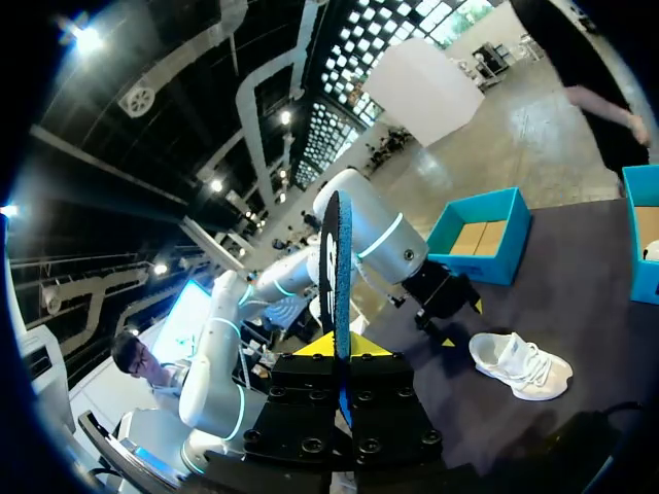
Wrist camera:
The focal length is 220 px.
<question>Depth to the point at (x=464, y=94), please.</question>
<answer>Approximately 3.88 m</answer>
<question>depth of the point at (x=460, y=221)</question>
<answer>Approximately 0.88 m</answer>
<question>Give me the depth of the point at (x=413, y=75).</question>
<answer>Approximately 3.85 m</answer>
